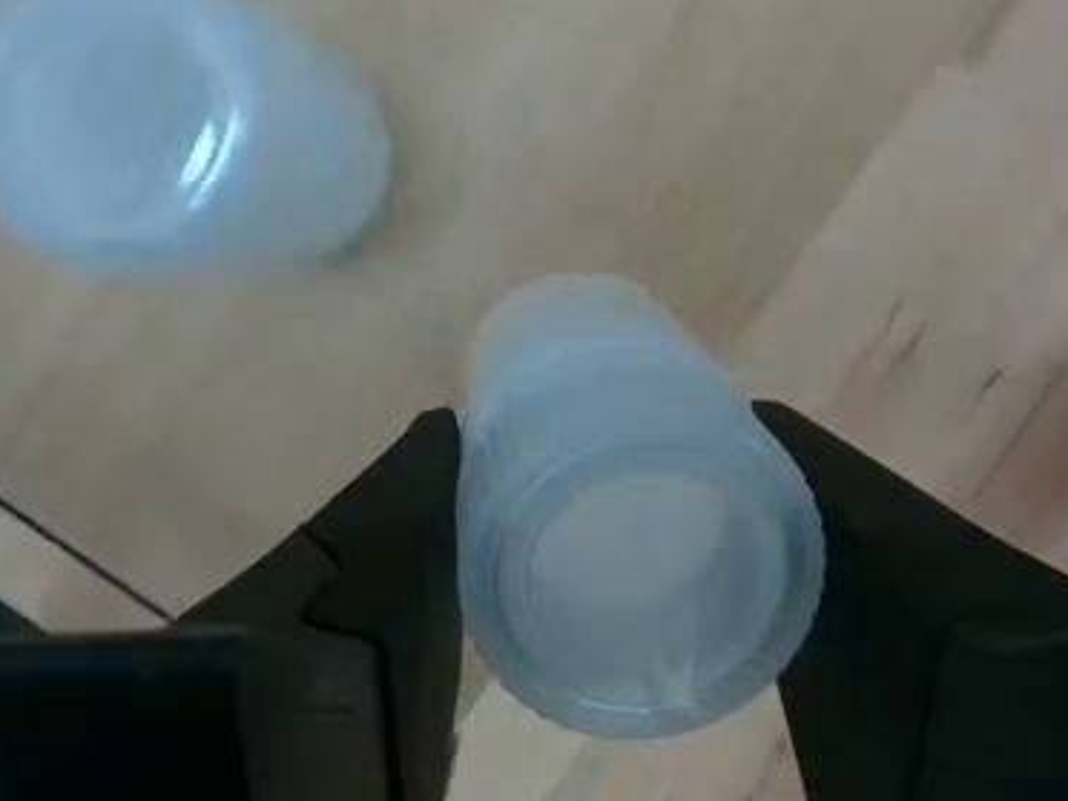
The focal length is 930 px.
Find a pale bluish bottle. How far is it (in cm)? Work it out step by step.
Location: (630, 521)
Endpoints: (457, 508), (816, 508)
Size in pixels = 816 - 457 = 359 px
Actual size: about 3.2 cm
Distance = focal length * actual size / size in pixels = 930 * 3.2 / 359 = 8.3 cm
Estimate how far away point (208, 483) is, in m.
0.155
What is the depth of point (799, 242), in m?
0.290
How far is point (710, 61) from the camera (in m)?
0.288
